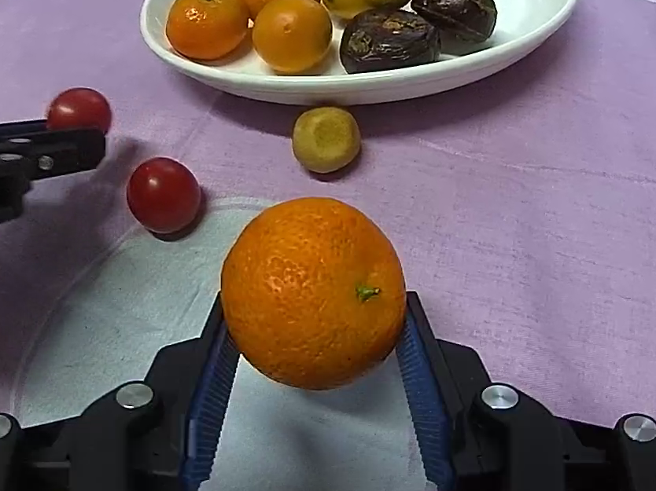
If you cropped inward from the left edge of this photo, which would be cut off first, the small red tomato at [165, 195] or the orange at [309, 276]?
The small red tomato.

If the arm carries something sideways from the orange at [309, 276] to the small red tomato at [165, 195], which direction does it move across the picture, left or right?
Left.

